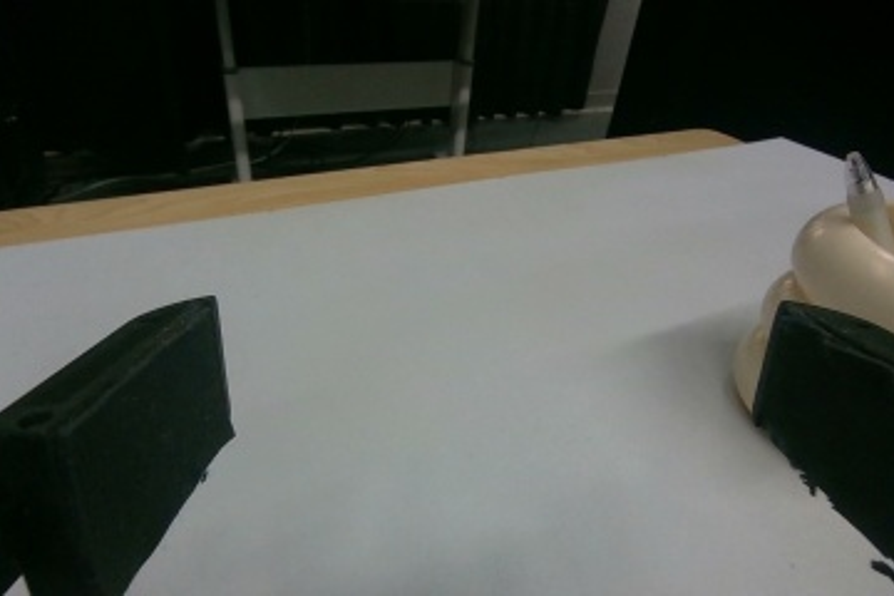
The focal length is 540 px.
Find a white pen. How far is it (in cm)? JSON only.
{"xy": [865, 199], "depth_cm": 21.2}
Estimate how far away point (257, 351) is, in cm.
27.3
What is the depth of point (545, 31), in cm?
229.8
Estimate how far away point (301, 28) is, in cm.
160.0
